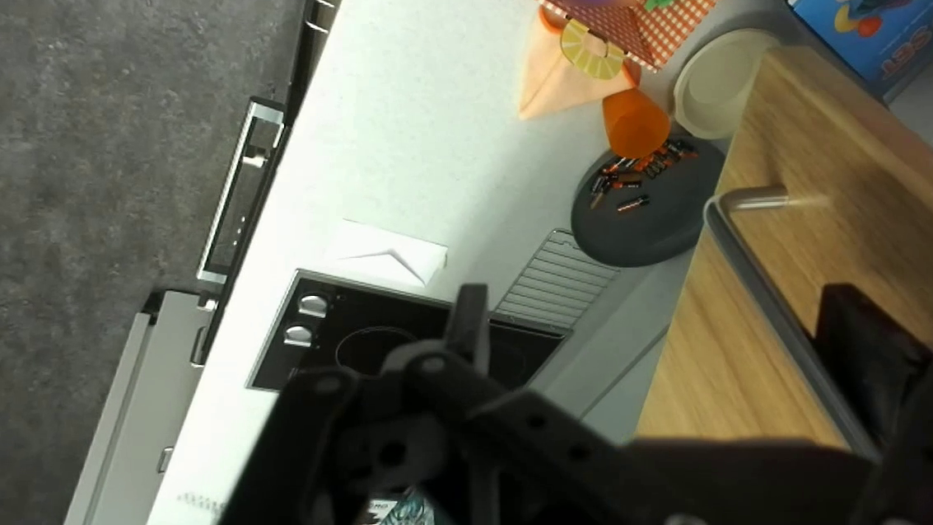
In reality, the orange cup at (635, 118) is eight centimetres wide.
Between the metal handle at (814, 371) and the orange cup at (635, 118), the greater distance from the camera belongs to the orange cup.
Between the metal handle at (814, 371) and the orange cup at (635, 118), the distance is sixty-four centimetres.
